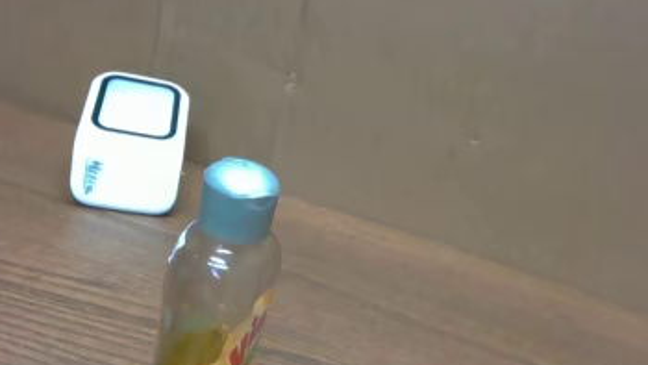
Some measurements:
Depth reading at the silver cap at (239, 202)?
about 23.1 cm
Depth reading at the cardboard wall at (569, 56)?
about 55.4 cm
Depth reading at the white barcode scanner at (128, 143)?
about 50.8 cm
